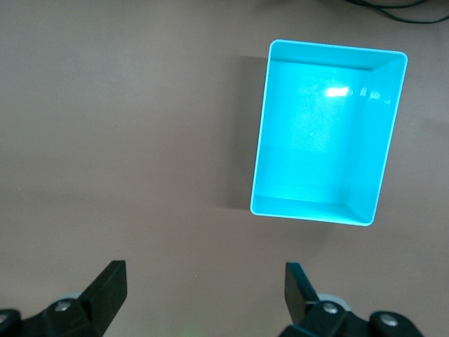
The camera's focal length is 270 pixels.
Side to side, the width of the turquoise bin is about 0.250 m.
In this image, the depth of the turquoise bin is roughly 0.579 m.
